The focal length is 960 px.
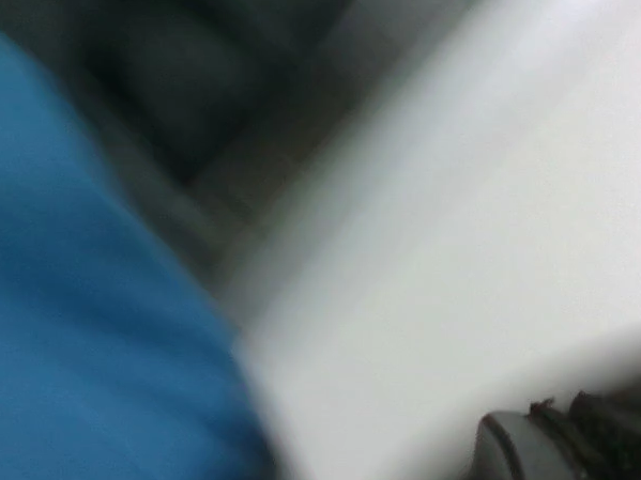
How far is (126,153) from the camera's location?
172 mm

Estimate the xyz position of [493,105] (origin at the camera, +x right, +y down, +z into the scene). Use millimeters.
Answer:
(31, -24, 182)

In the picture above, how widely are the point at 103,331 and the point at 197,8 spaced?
0.221 feet

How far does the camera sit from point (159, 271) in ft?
0.472

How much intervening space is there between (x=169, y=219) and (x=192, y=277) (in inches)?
0.86

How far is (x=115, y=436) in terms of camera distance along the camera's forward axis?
0.143 meters

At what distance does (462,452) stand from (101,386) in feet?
0.209

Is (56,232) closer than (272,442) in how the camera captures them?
Yes

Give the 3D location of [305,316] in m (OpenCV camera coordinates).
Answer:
(-0.003, 0.015, 0.183)

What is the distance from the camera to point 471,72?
0.184m

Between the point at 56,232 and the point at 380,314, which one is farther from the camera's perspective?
the point at 380,314

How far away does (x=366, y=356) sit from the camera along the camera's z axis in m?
0.178

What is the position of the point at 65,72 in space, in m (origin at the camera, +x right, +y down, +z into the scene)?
(-0.045, -0.030, 0.168)

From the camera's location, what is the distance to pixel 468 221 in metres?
0.178

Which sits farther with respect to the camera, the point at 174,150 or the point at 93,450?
the point at 174,150

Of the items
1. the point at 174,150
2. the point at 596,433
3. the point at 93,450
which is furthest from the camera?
the point at 174,150

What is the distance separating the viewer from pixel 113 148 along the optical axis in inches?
6.76

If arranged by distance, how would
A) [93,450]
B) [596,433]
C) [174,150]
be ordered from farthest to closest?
[174,150], [93,450], [596,433]

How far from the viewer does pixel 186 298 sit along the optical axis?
14.7 centimetres

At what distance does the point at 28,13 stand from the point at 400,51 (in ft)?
0.230

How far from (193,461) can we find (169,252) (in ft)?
0.107

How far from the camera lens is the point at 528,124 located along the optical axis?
7.04 inches

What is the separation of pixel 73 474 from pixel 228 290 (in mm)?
58
